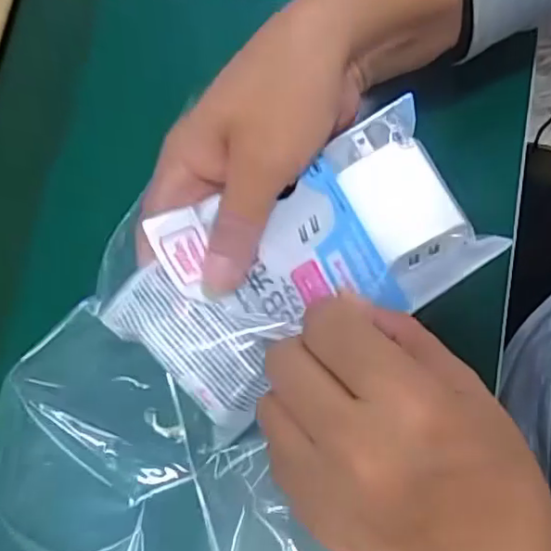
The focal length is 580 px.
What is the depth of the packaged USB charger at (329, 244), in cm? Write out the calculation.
Edges: (100, 320), (413, 103)
Real size ~ 16.6 cm
Size in pixels = sqrt((413 - 100)**2 + (320 - 103)**2) = 381 px
Distance from the camera = focal length * real size / size in pixels = 580 * 16.6 / 381 = 25.3 cm
